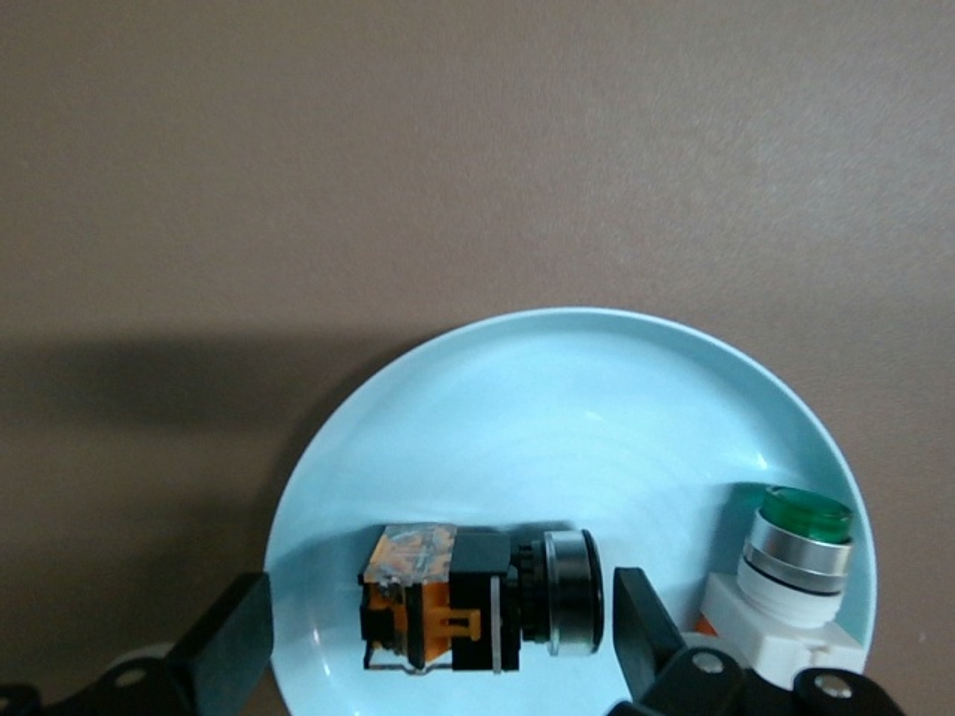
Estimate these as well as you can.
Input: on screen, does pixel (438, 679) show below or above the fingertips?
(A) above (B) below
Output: (B)
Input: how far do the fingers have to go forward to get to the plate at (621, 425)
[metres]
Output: 0.021 m.
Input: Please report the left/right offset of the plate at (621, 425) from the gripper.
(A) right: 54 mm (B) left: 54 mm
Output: (A)
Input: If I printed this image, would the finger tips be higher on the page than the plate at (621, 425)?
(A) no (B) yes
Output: (A)
